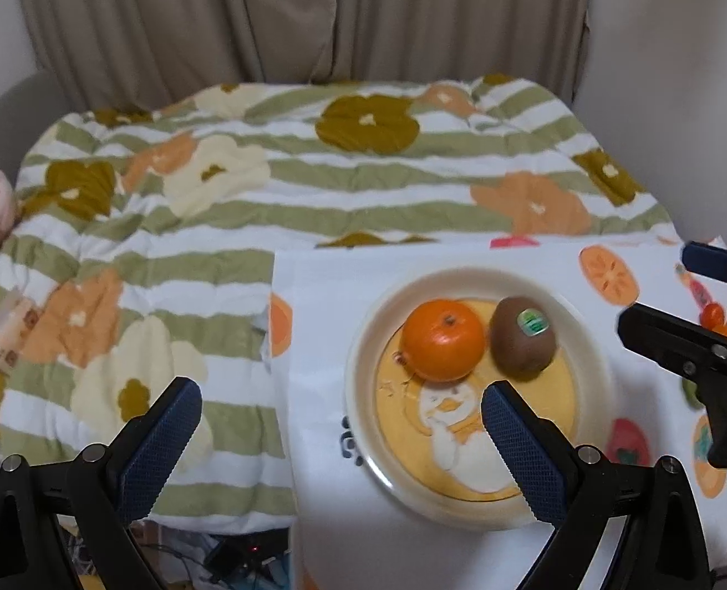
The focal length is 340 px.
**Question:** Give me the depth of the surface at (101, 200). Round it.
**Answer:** 0.61 m

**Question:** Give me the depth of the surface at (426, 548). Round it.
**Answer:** 0.17 m

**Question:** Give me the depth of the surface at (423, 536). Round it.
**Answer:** 0.17 m

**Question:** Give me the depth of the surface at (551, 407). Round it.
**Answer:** 0.22 m

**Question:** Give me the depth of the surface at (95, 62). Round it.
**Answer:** 0.73 m

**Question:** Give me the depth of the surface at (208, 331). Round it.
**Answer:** 0.48 m

